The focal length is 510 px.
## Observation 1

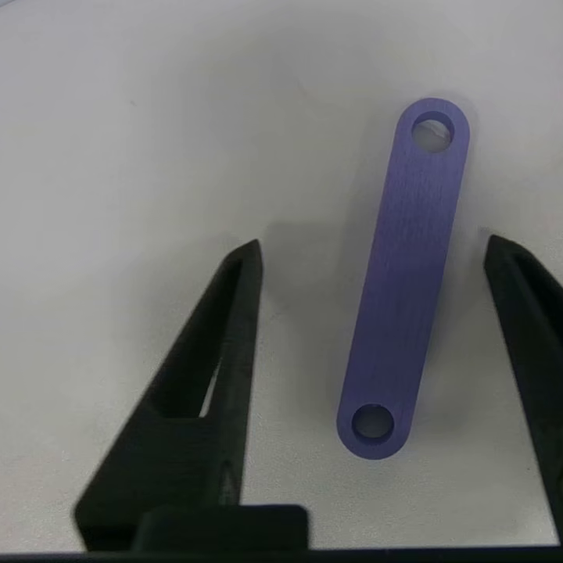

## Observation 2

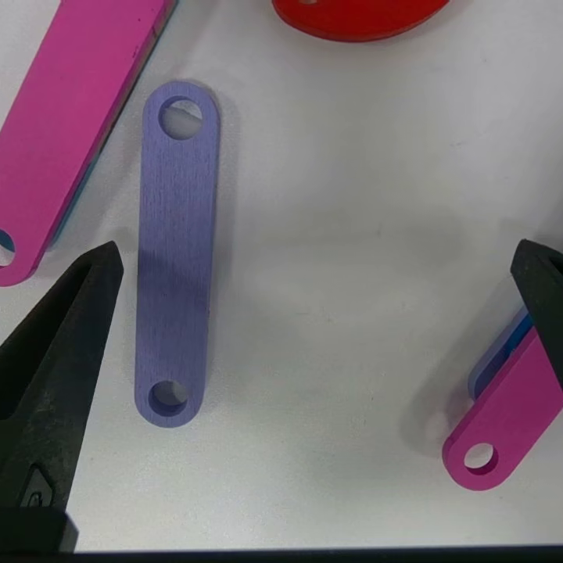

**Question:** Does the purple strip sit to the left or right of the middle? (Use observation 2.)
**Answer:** left

